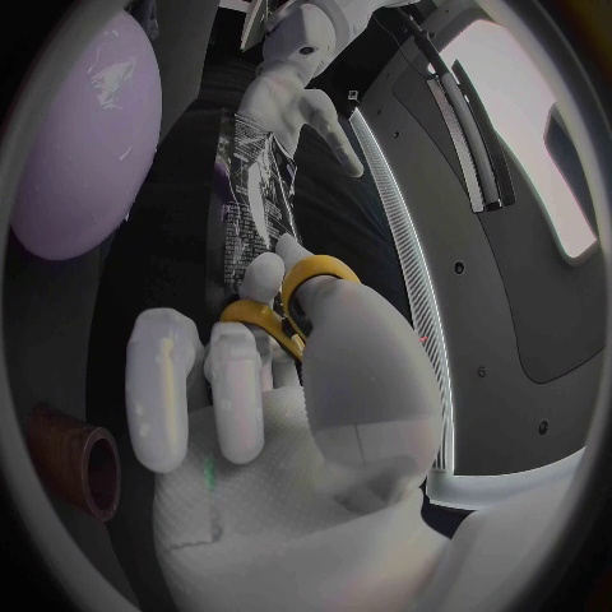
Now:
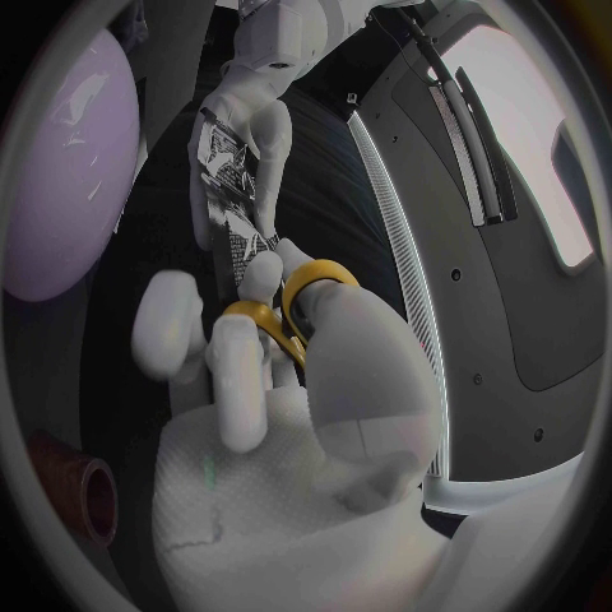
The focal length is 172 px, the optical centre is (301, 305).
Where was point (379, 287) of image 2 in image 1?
[381, 280]
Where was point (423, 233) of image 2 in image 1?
[426, 227]
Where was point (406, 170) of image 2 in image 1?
[407, 165]
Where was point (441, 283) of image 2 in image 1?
[444, 276]
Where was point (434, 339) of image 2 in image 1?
[437, 332]
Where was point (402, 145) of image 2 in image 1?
[403, 141]
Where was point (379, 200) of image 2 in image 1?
[381, 196]
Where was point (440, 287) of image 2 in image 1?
[443, 280]
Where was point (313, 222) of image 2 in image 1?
[316, 216]
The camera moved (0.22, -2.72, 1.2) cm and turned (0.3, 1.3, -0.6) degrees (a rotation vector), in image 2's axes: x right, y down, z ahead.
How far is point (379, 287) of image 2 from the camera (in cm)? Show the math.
In image 1: (381, 280)
Lens distortion: too large to triangulate
Depth by eye: about 116.1 cm
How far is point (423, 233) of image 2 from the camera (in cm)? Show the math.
In image 1: (426, 227)
Lens distortion: too large to triangulate
Depth by eye: about 117.2 cm
